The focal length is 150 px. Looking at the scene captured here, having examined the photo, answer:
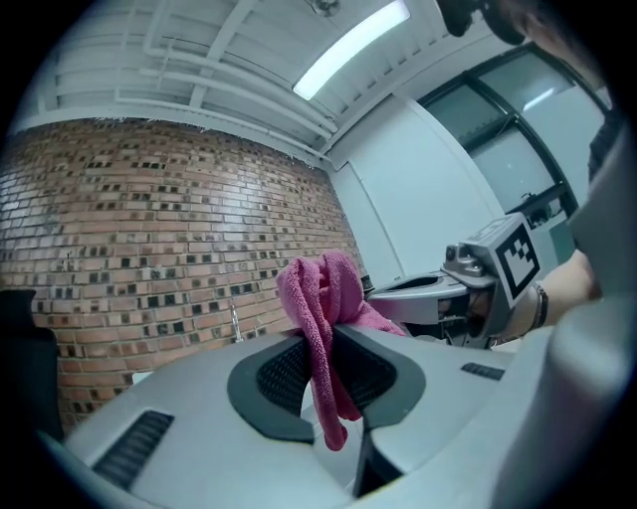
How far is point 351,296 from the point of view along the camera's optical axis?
101mm

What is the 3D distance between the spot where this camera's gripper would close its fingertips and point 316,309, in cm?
2.5

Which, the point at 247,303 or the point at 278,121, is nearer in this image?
the point at 247,303

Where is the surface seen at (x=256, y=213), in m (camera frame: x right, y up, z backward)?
(-0.437, 0.269, -0.957)

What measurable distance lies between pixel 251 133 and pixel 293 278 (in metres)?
1.781

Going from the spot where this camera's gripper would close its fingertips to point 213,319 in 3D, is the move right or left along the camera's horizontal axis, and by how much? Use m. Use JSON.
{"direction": "left", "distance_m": 0.503}

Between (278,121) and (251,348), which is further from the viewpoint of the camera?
(278,121)

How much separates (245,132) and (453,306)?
1821 mm

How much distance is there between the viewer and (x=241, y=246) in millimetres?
807

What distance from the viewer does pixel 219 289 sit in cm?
64.5

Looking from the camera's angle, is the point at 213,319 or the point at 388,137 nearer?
the point at 213,319

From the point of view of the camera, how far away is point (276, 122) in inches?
56.18

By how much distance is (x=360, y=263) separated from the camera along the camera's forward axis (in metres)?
1.604

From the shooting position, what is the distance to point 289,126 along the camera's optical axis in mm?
1535

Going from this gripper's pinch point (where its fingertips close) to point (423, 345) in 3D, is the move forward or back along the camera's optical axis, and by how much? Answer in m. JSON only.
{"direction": "back", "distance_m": 0.052}

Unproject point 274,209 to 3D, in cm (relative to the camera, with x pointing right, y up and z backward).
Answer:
(-34.9, 32.9, -108.0)

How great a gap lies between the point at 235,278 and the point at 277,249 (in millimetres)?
338

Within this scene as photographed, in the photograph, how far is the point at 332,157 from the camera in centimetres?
187.6

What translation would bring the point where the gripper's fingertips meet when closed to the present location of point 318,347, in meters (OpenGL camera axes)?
(-0.009, -0.006, 0.026)

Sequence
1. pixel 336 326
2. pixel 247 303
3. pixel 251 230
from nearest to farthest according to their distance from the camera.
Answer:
pixel 336 326, pixel 247 303, pixel 251 230

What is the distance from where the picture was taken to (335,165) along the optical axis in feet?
6.074

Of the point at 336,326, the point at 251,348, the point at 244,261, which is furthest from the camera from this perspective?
the point at 244,261

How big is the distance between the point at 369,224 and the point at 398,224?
0.320 meters

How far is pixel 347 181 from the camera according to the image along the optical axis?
175.5cm

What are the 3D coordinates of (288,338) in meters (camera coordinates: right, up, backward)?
(-0.019, -0.051, -0.080)

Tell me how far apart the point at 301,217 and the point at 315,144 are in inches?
56.13

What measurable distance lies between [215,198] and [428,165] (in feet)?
5.783
